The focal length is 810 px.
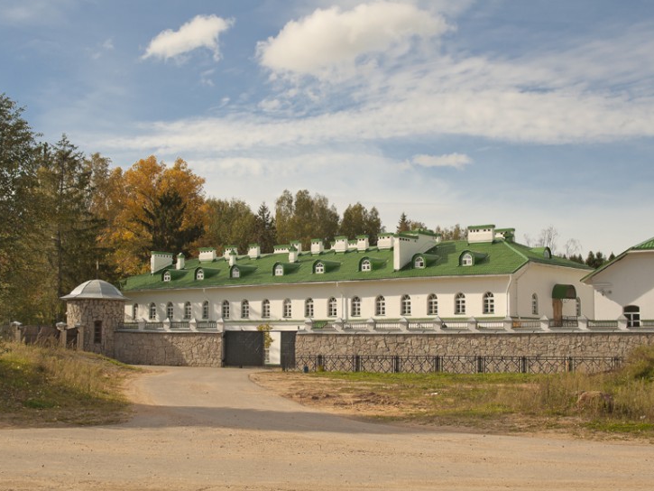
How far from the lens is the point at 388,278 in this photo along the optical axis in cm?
4548

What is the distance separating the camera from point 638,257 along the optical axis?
36417mm

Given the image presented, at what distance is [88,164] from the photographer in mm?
67364

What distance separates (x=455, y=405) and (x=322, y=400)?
4509 millimetres

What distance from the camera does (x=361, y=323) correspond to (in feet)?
135

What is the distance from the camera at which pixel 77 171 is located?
198ft

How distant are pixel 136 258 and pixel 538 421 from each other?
52.4 metres

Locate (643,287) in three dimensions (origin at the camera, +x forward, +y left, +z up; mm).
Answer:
(36234, -14162, -1877)

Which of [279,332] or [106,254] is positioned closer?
[279,332]

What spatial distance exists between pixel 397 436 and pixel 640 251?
22876 mm

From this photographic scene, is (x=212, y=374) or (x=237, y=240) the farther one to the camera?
(x=237, y=240)

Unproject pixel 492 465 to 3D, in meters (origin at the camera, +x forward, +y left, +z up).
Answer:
(13.37, -2.73, -3.63)

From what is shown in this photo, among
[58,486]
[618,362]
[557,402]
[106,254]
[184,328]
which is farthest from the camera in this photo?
[106,254]

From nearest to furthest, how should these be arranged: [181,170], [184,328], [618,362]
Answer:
[618,362]
[184,328]
[181,170]

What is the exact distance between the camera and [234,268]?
53.6 m

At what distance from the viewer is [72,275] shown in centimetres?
5521

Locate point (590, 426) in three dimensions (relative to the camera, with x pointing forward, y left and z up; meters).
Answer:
(17.86, -5.81, -3.99)

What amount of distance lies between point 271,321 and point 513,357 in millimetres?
19960

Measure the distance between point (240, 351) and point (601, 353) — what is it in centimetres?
1976

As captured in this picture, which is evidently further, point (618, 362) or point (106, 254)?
point (106, 254)

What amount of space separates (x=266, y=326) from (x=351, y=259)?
673 centimetres

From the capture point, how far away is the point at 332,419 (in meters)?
20.4

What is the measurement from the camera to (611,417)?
18554mm
